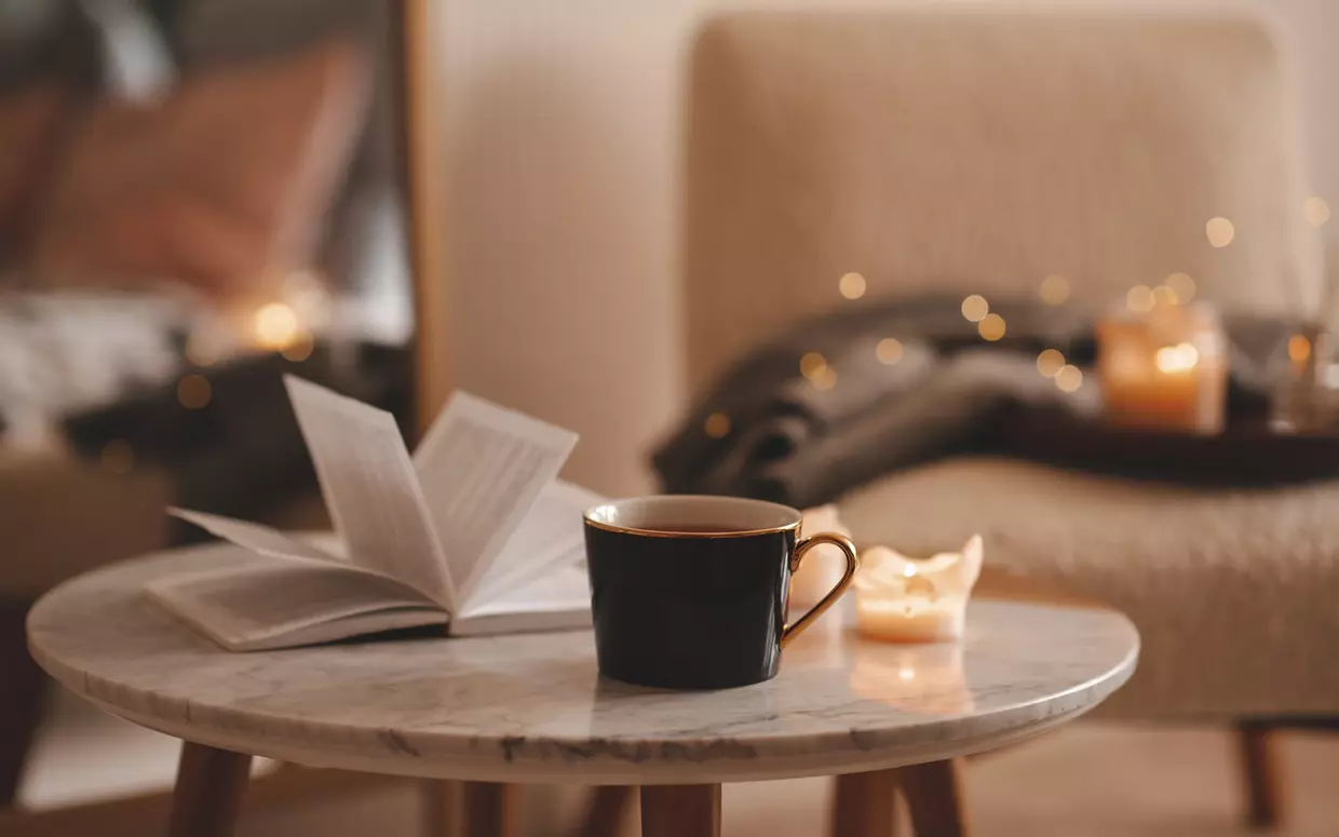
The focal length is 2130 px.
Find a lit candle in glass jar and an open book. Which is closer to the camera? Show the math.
Lit candle in glass jar: pixel (1164, 368), depth ≈ 145.1 cm
Open book: pixel (405, 534), depth ≈ 102.0 cm
Depths: 102.0 < 145.1
Closer: open book
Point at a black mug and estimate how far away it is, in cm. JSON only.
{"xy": [698, 586], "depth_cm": 93.2}
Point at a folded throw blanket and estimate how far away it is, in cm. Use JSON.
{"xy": [904, 397], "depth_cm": 147.9}
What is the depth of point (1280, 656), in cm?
131.7
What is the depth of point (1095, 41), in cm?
187.7
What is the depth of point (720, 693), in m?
0.929
